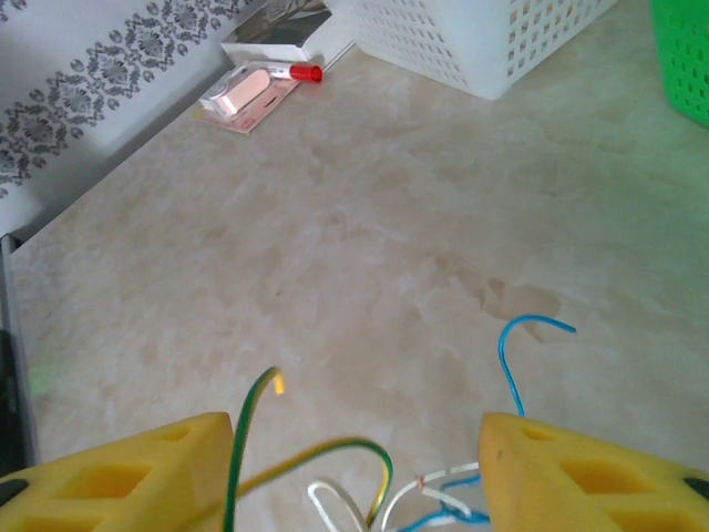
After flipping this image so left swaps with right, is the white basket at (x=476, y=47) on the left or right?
Left
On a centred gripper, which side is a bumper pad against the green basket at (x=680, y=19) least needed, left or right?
Left
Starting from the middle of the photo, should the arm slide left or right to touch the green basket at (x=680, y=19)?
Right
